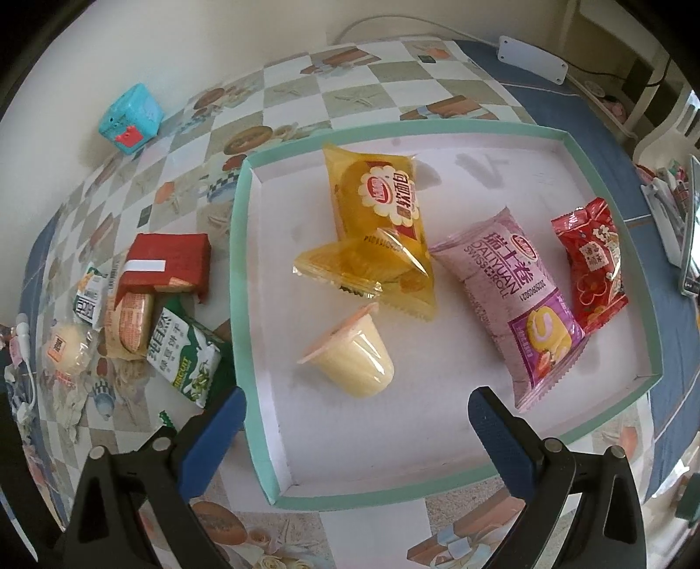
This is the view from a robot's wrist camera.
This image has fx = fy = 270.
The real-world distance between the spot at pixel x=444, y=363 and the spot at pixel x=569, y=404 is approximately 10.0 cm.
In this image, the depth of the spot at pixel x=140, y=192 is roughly 22.1 cm.
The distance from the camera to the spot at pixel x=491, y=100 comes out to 20.1 cm.
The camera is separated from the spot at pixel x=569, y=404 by 13.1 cm.
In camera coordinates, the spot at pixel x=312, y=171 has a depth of 18.9 cm.
